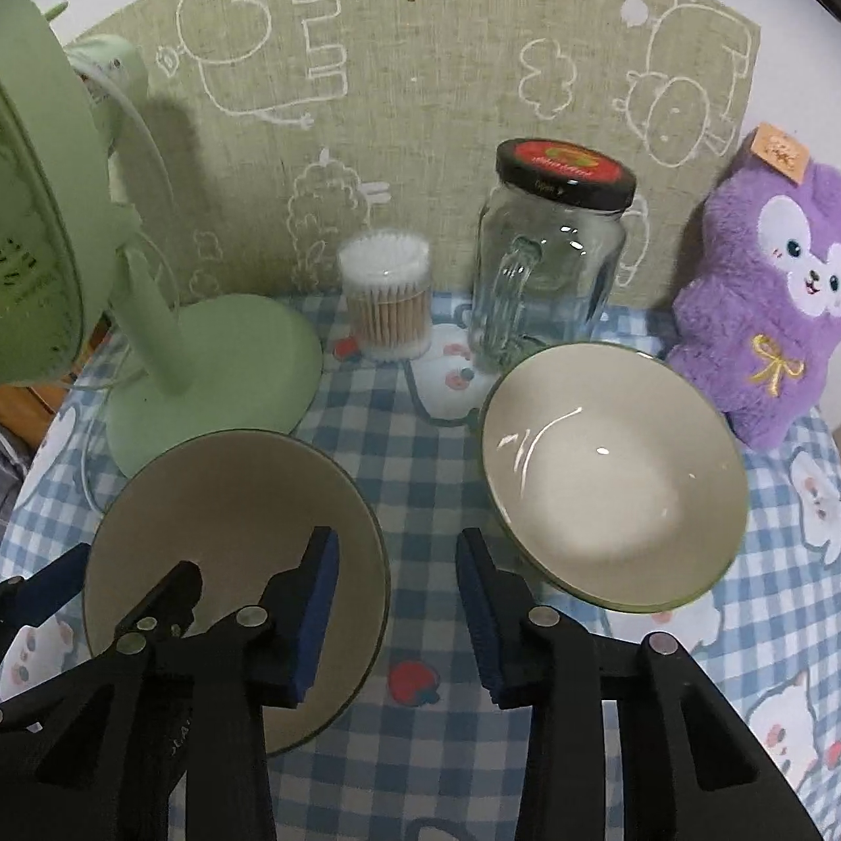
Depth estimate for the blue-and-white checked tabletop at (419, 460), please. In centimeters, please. Depth: 22.5 cm.
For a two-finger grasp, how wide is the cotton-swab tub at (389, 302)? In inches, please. Somewhere near 2.1 in.
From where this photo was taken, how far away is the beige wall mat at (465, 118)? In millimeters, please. 186 mm from the camera.
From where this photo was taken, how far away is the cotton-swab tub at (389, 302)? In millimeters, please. 223 mm or so.
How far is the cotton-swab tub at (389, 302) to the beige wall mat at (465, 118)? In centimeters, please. Looks like 12.9 cm.
